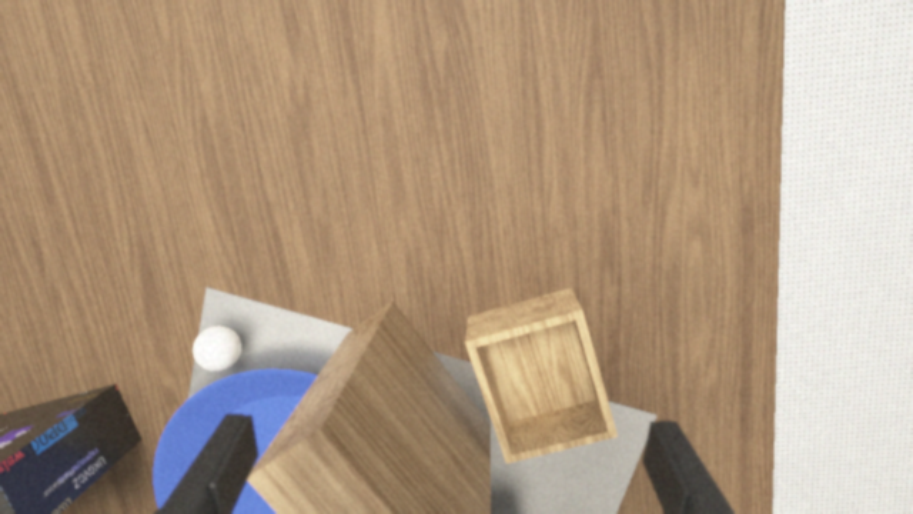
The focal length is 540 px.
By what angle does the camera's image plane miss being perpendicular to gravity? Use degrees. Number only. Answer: 14
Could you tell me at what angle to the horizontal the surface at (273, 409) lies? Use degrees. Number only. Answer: 0
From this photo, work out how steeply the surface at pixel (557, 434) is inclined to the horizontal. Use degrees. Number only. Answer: 90
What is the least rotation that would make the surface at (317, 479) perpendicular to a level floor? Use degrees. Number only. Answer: 90
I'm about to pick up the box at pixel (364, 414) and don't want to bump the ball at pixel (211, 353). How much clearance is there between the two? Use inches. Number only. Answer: 2.5
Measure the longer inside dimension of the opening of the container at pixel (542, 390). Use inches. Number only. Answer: 2.6
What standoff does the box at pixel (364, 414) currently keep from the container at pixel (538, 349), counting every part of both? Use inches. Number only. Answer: 0.3
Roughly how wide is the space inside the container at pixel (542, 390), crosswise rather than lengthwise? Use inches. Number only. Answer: 2.1
